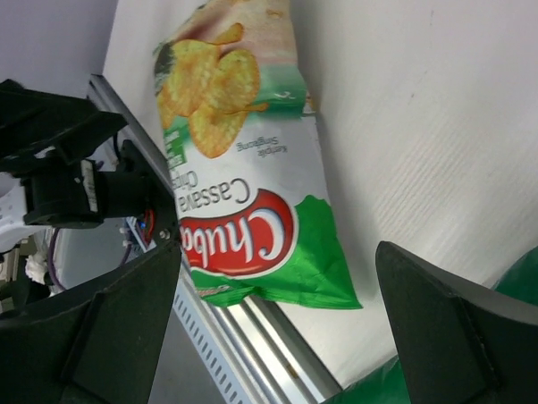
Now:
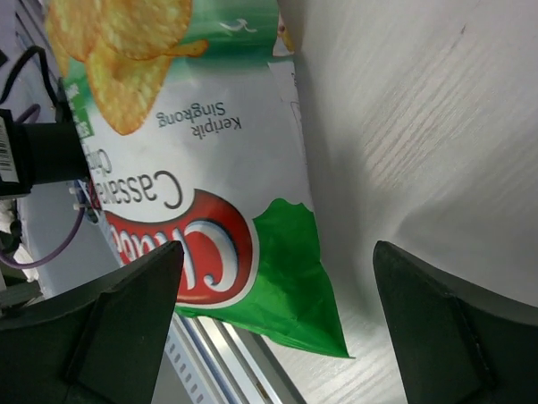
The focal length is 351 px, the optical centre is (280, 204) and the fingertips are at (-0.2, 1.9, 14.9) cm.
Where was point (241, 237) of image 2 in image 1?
[287, 219]
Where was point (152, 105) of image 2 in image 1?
[234, 138]
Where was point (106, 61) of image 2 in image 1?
[207, 114]
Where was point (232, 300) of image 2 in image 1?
[279, 265]
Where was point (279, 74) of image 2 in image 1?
[307, 123]
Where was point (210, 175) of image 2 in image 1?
[268, 180]
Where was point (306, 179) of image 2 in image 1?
[325, 185]
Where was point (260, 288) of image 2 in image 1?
[298, 253]
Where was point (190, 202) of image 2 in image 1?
[254, 197]
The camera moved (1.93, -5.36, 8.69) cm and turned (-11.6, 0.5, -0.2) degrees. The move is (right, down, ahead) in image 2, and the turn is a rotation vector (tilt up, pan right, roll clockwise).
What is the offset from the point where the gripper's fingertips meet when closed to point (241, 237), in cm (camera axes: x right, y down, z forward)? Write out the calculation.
Same point in image 1: (287, 219)
Lens distortion: small
Corrected for the turn = (287, 219) rotated by (11.6, -0.5, 0.2) degrees = (284, 147)
Shift in y = 147 - 237 = -90 px
Pixels from centre = 147 - 204 = -57 px
Depth = (focal length * move down - pixels from centre * move ahead) / shift = (351 * (-5.36) - (-57) * 8.69) / (-90) = (-1881.36 - (-495.33)) / (-90) = -1386.03 / (-90) = 15.4 cm
Right of the camera = (x - centre x) * depth / focal length = (241 - 280) * 15.4 / 351 = -1.7 cm
Down from the camera = (y - centre y) * depth / focal length = (237 - 204) * 15.4 / 351 = 1.4 cm
From the fingertips = (right, down, depth) - fingertips = (-1.7, 1.4, 15.4) - (-0.2, 1.9, 14.9) = (-1.5, -0.5, 0.5) cm
Between the fingers? maybe
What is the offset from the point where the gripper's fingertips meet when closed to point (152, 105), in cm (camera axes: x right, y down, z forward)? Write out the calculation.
Same point in image 1: (234, 138)
Lens distortion: small
Corrected for the turn = (234, 138) rotated by (11.6, -0.5, 0.2) degrees = (228, 60)
Shift in x = 228 - 152 = 76 px
Pixels from centre = 228 - 280 = -52 px
Depth = (focal length * move right - pixels from centre * move ahead) / shift = (351 * 1.93 - (-52) * 8.69) / 76 = (677.43 - (-451.88)) / 76 = 1129.31 / 76 = 14.9 cm
Right of the camera = (x - centre x) * depth / focal length = (152 - 280) * 14.9 / 351 = -5.4 cm
Down from the camera = (y - centre y) * depth / focal length = (105 - 204) * 14.9 / 351 = -4.2 cm
From the fingertips = (right, down, depth) - fingertips = (-5.4, -4.2, 14.9) - (-0.2, 1.9, 14.9) = (-5.2, -6.1, 0.0) cm
Between the fingers? no
